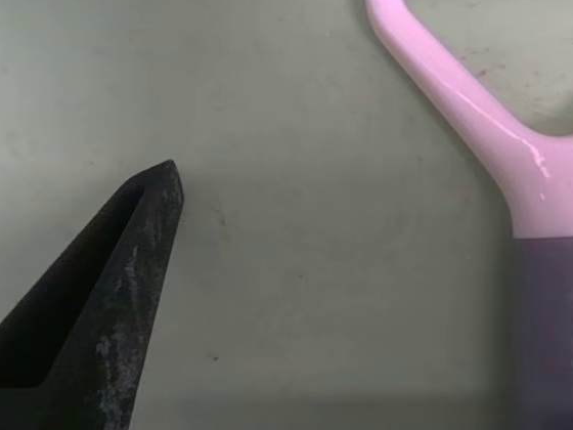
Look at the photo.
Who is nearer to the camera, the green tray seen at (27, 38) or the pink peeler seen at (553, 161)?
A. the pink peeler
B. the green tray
A.
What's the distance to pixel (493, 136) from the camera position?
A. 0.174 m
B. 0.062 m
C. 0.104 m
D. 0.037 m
C.
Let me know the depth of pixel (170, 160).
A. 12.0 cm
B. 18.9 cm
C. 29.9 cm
A.
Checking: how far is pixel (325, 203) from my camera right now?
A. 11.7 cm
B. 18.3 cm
A.
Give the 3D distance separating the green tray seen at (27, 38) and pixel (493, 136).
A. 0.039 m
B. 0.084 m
B.
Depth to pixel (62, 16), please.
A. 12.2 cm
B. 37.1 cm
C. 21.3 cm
A.
